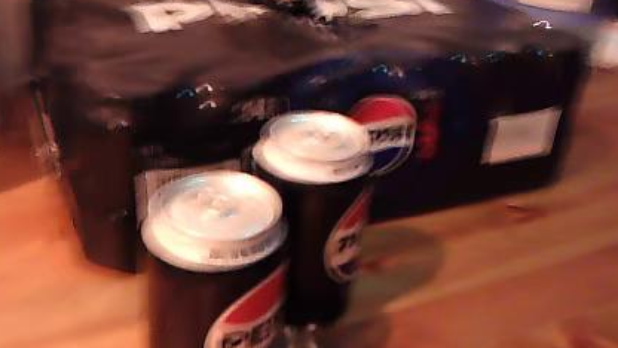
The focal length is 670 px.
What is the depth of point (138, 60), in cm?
41.4
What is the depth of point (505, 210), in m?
0.525
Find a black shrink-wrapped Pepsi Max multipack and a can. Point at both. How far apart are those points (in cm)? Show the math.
Black shrink-wrapped Pepsi Max multipack: pixel (164, 73), depth: about 40.0 cm
Can: pixel (213, 229), depth: about 27.5 cm
Gap in the image plane: about 9.7 cm
Depth gap = 40.0 - 27.5 = 12.5 cm
Total distance = sqrt(gap in the image plane^2 + depth gap^2) = sqrt(9.7^2 + 12.5^2) = 15.8 cm
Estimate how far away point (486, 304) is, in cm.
42.8
